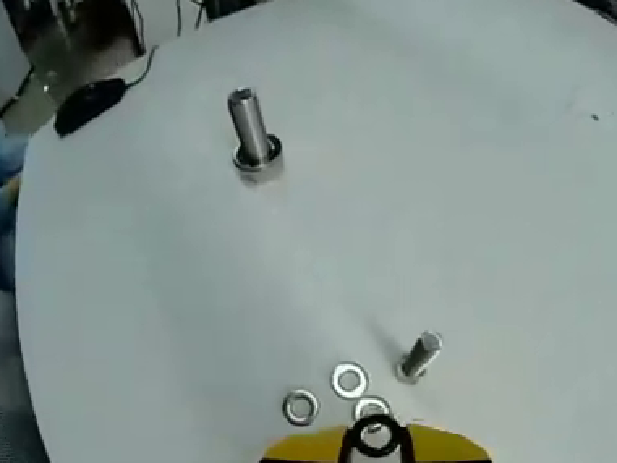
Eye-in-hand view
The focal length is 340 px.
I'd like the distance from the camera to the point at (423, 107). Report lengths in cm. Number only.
26.6
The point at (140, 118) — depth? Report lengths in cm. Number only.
31.8
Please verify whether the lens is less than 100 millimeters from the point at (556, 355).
no
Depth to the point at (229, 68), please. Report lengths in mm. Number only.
341
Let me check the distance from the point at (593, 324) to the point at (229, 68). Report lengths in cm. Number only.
40.0
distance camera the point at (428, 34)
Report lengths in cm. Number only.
34.7
